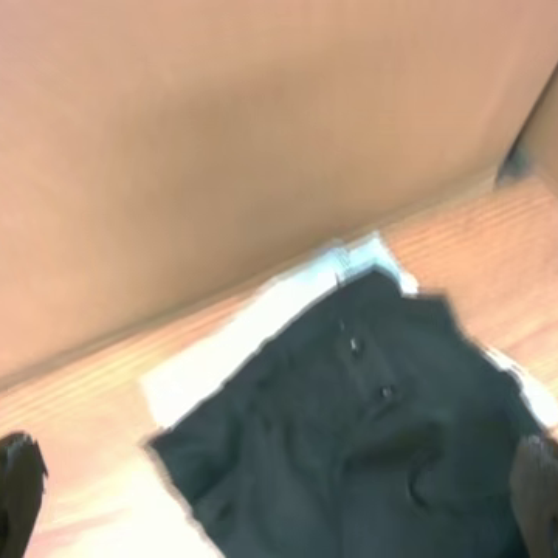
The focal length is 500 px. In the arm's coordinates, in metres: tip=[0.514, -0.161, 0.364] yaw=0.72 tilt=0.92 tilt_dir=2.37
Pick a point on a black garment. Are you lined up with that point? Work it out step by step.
Black garment: at (340, 458)
Spot straight below the gripper: (316, 516)
Offset right in the image ≈ 0.017 m
Offset up in the image ≈ 0.037 m
Image right, in the arm's axes = (cos(yaw), sin(yaw)) = (cos(0.72), sin(0.72)) = (0.752, 0.659)
Image up, in the arm's axes = (-sin(yaw), cos(yaw)) = (-0.659, 0.752)
Move = offset right · image right + offset up · image up = 0.017 · (0.752, 0.659) + 0.037 · (-0.659, 0.752) = (-0.012, 0.039) m
New position = tip + move = (0.514, -0.161) + (-0.012, 0.039) = (0.502, -0.122) m
Distance to move = √((-0.012)² + 0.039²) = 0.041 m
Lined up (within 0.02 m)? 0.041 ≥ 0.02, so no
